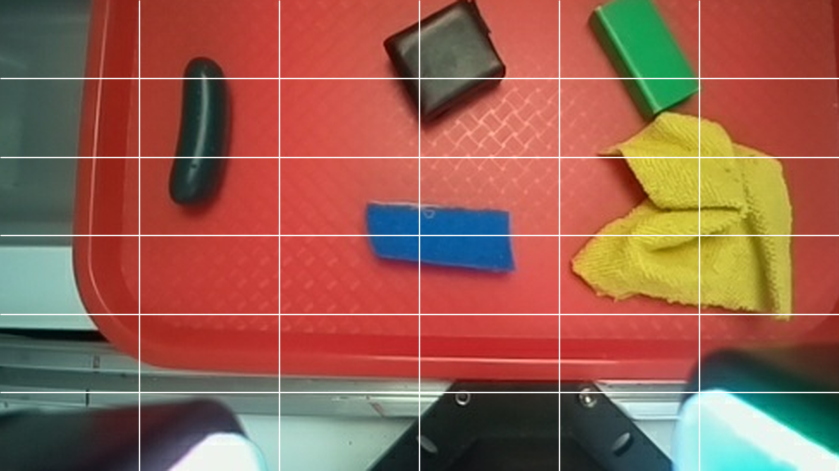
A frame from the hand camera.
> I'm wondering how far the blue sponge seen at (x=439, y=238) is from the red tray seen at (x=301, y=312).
8.0 cm
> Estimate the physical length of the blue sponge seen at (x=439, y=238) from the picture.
7.1 cm
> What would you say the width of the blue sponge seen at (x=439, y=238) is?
2.8 cm
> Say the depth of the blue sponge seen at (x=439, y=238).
28.1 cm
